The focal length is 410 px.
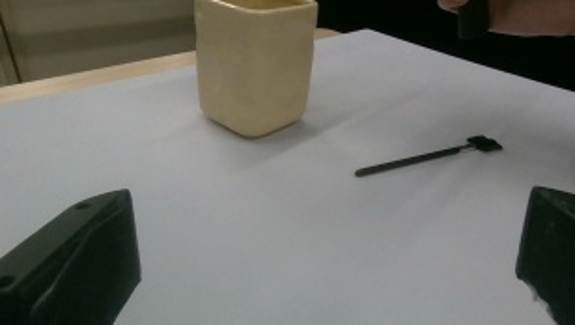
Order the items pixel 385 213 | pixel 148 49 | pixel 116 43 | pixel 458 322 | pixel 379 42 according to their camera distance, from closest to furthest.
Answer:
pixel 458 322 → pixel 385 213 → pixel 379 42 → pixel 116 43 → pixel 148 49

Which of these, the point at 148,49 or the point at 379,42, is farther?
the point at 148,49

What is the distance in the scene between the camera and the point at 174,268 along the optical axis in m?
0.230

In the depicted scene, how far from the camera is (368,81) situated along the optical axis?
508 millimetres

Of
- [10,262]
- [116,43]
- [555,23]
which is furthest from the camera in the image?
[116,43]

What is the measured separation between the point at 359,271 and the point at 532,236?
16.2 centimetres

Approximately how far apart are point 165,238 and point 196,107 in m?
0.187

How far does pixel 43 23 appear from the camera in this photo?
4.293ft

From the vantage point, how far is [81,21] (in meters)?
1.389

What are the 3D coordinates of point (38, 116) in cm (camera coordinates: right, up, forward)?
(-22.4, 4.1, 36.5)

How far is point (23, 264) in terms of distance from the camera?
61 millimetres

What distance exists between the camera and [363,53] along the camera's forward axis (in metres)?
0.605

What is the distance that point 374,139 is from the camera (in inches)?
15.11

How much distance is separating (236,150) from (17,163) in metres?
0.165

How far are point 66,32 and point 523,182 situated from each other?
57.70 inches

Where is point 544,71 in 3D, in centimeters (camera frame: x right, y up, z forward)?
(52.7, 18.6, 83.2)

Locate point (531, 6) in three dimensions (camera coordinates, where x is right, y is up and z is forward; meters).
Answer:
(0.192, 0.123, 0.322)

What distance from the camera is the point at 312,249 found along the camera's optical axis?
25.2 cm

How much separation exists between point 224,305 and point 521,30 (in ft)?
1.029

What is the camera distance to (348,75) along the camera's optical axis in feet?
1.704

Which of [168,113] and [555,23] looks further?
[168,113]

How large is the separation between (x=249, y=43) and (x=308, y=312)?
200 millimetres

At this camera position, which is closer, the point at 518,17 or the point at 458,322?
the point at 458,322
